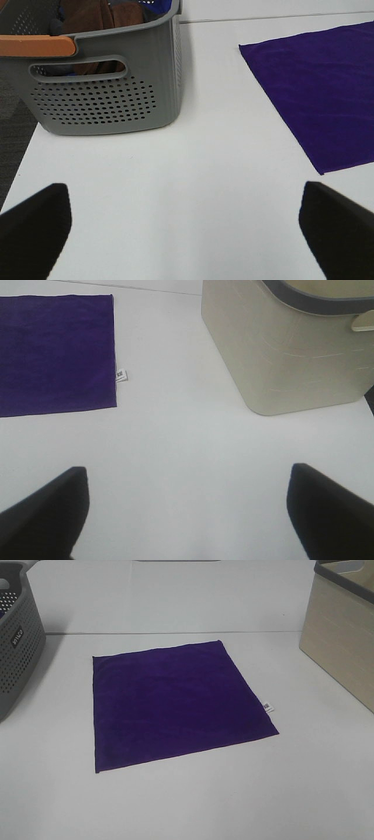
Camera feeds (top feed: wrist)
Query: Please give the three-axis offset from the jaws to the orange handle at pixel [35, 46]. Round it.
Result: Left by 16 centimeters; up by 4 centimeters; forward by 22 centimeters.
